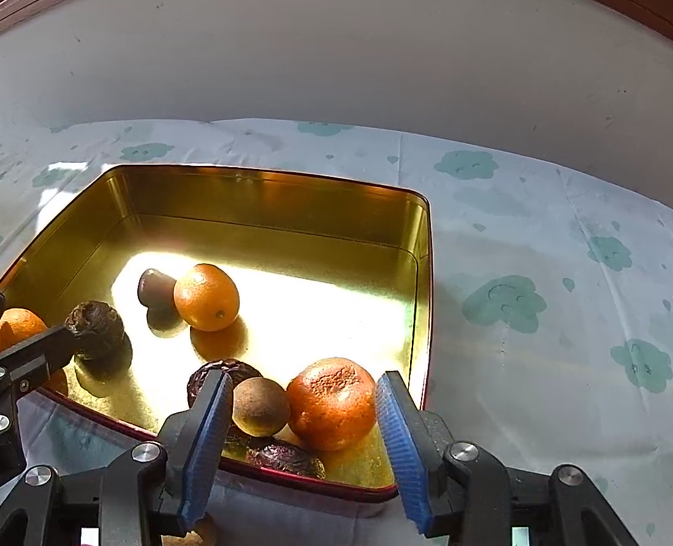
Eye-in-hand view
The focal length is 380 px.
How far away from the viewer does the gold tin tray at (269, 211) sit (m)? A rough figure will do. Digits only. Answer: 0.26
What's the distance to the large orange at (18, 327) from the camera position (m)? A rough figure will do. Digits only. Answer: 0.15
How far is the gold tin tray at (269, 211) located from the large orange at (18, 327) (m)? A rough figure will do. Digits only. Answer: 0.18
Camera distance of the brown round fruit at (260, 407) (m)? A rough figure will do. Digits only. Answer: 0.13
